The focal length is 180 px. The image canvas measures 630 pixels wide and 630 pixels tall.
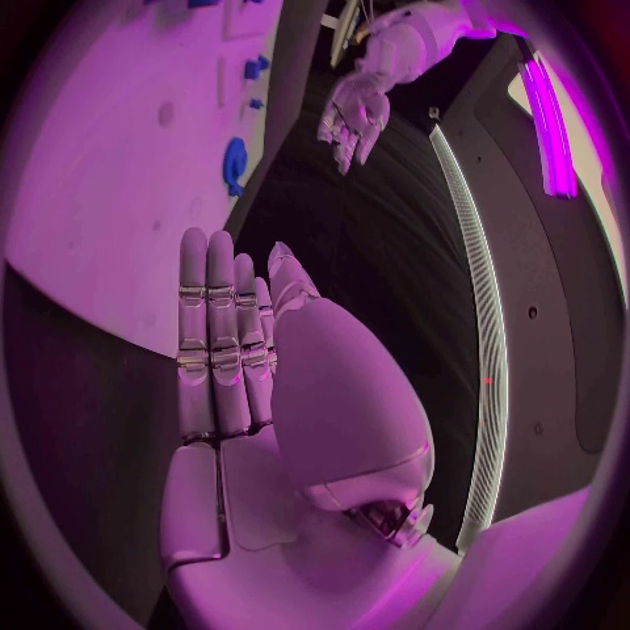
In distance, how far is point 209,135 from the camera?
0.148m

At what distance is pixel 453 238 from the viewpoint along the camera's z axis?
4.511 feet

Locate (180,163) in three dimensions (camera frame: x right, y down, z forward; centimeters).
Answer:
(-12.8, -12.0, 12.2)

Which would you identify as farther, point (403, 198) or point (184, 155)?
point (403, 198)

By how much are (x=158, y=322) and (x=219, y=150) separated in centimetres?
19.4

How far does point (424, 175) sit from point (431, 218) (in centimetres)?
59.4

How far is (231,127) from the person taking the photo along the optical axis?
184 millimetres

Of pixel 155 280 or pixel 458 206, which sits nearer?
pixel 155 280

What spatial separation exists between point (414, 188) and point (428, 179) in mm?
500

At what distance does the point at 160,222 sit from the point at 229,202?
17.9 cm

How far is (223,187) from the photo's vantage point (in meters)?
0.235

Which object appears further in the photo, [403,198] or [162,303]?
[403,198]

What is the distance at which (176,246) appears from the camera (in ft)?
0.534

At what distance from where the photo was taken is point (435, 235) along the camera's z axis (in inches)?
48.23

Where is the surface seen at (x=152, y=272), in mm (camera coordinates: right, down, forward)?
(-156, -33, 132)

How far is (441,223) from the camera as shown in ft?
4.387

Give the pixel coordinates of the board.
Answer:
[118,197]

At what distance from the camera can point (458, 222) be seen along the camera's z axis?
1.541m
